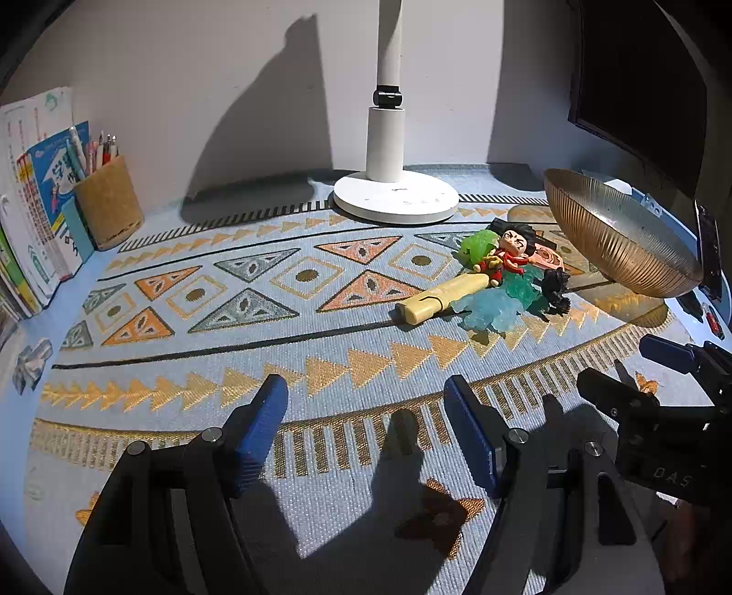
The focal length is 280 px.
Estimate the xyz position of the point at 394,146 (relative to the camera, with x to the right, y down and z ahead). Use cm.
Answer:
(3.8, -19.9, 30.9)

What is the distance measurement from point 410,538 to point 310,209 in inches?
12.69

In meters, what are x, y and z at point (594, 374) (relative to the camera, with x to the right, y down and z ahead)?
(0.130, 0.038, 0.115)

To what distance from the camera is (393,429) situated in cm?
13.5

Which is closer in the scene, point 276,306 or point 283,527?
point 283,527

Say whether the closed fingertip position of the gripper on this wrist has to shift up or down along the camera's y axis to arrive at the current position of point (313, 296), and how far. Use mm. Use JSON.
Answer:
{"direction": "up", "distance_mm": 42}

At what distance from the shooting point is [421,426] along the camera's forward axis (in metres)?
0.136

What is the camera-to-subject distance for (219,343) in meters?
0.172

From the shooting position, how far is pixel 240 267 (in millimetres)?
235

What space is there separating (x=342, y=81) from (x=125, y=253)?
372 mm

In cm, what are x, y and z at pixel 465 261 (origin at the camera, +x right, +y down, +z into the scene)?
(9.4, -4.0, 24.4)

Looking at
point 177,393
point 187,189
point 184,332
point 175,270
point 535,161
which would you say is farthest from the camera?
point 535,161

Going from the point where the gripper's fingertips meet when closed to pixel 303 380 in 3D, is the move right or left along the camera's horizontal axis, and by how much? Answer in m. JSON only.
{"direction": "left", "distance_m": 0.034}

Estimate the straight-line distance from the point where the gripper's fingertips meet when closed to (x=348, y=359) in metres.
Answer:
0.038

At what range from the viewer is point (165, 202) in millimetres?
347

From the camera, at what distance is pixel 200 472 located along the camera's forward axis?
0.183 feet

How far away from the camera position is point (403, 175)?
1.192 ft

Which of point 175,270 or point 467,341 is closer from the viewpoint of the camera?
point 467,341

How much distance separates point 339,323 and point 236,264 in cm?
12.3

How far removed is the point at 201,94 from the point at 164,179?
5.69 inches

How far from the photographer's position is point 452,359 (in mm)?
166

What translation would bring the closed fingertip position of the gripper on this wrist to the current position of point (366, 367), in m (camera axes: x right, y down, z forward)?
(0.002, 0.001, 0.033)

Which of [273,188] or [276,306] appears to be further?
[273,188]

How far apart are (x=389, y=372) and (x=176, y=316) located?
17.0 cm

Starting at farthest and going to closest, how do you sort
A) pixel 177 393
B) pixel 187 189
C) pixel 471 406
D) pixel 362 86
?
1. pixel 187 189
2. pixel 362 86
3. pixel 177 393
4. pixel 471 406

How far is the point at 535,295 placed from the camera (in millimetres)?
190

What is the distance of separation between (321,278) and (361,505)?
0.167 m
